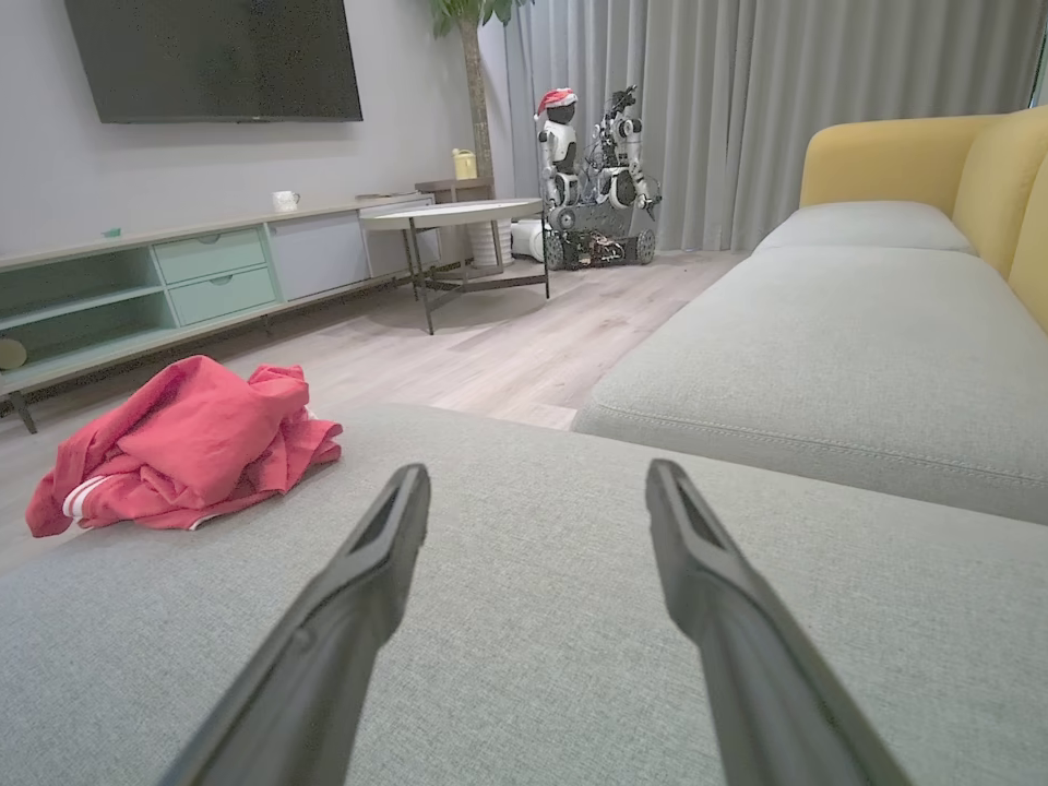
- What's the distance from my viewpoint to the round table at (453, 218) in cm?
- 210 cm
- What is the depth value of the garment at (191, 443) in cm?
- 40 cm
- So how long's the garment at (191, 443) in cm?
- 25 cm
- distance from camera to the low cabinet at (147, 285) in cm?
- 191 cm
